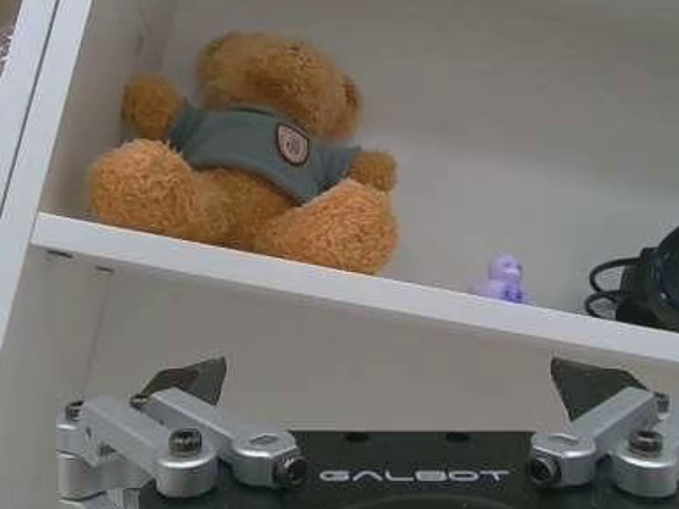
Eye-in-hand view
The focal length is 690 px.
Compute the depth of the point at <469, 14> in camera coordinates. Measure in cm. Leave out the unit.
68.4
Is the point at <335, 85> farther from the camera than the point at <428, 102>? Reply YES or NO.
NO
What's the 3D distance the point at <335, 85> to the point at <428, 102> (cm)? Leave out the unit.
12.9
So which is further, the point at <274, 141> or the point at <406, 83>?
point at <406, 83>
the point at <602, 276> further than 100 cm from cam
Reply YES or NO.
NO
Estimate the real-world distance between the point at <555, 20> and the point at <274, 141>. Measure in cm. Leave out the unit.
35.9
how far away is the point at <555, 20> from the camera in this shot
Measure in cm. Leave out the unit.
69.6
